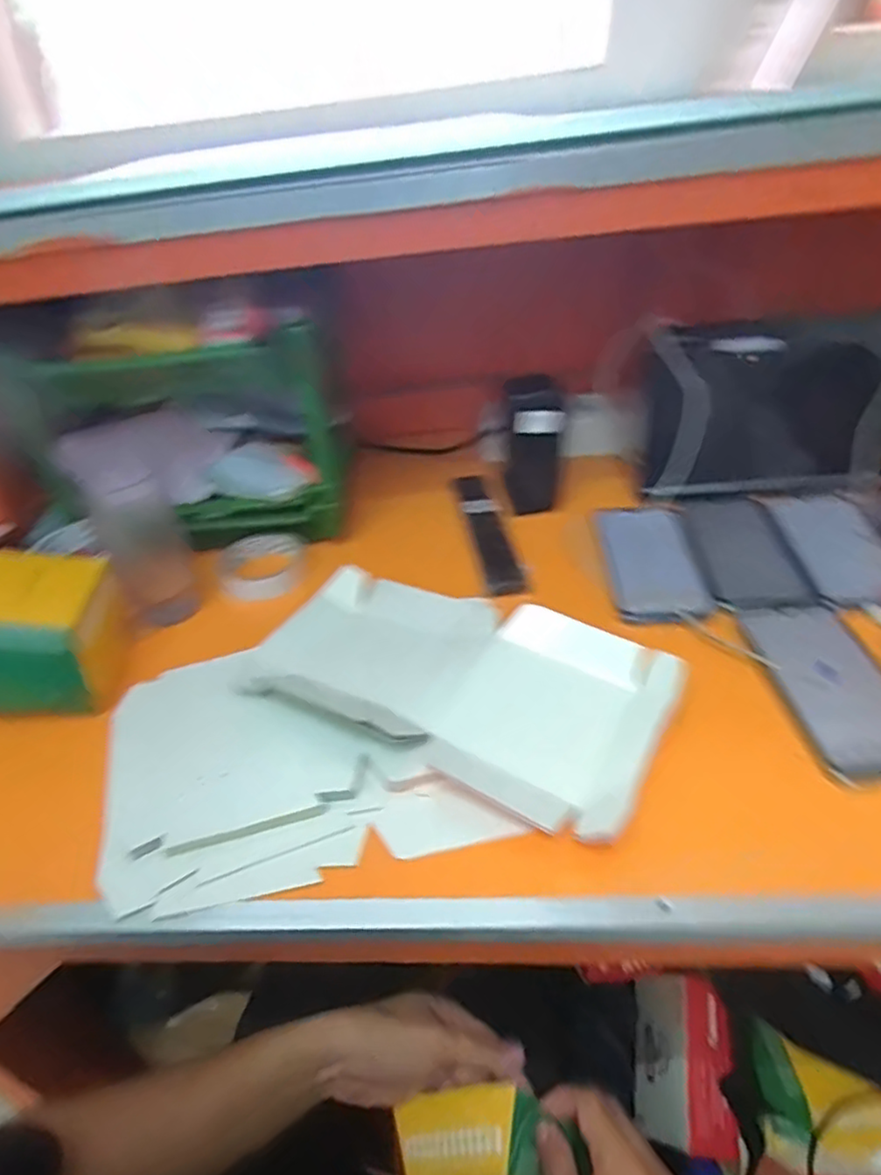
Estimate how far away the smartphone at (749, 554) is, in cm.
60.1
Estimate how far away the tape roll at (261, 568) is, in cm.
68.8
